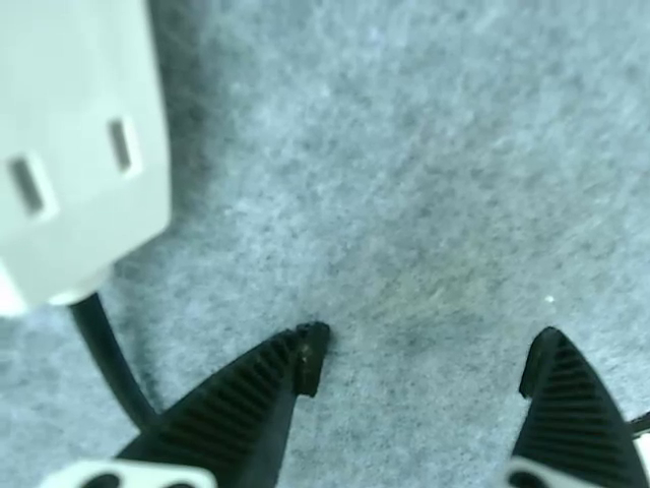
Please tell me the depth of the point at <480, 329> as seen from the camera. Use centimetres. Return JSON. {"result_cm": 12.0}
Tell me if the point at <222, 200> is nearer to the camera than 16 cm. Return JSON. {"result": true}
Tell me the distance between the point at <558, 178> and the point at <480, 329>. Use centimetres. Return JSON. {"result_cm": 4.4}
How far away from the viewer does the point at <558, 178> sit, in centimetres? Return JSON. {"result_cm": 9.6}
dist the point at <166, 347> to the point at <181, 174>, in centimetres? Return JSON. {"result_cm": 4.1}
